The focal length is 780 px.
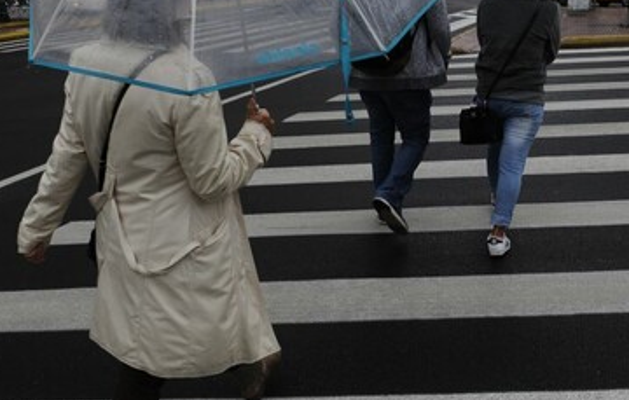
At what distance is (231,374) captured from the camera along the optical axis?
139 inches

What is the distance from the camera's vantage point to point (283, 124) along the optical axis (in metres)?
8.82

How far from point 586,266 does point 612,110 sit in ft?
14.8

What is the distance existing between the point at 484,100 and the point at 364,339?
173 centimetres

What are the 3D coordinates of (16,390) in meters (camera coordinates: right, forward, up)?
(-1.34, 3.56, -0.86)

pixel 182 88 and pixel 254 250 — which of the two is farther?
pixel 254 250

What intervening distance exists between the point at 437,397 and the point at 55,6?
212cm

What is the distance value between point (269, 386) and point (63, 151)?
4.84 ft

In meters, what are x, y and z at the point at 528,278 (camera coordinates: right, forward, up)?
(1.21, 4.37, -0.44)

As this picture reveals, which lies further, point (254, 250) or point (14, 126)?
point (14, 126)

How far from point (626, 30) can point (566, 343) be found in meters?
12.9

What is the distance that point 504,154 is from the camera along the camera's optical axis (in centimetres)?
474

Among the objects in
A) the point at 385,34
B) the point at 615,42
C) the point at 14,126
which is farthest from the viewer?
the point at 615,42

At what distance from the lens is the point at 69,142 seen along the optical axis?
8.37 ft

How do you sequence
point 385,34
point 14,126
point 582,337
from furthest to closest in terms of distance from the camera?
point 14,126 > point 582,337 > point 385,34

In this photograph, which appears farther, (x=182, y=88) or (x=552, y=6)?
(x=552, y=6)

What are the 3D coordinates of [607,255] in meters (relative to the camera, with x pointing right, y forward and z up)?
(1.75, 4.60, -0.33)

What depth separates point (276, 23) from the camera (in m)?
2.44

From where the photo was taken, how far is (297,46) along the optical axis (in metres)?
2.45

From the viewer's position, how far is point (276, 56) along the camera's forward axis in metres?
2.40

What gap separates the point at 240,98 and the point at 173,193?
835cm

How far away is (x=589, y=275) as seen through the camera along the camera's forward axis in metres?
4.36

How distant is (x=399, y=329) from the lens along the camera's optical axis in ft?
12.7
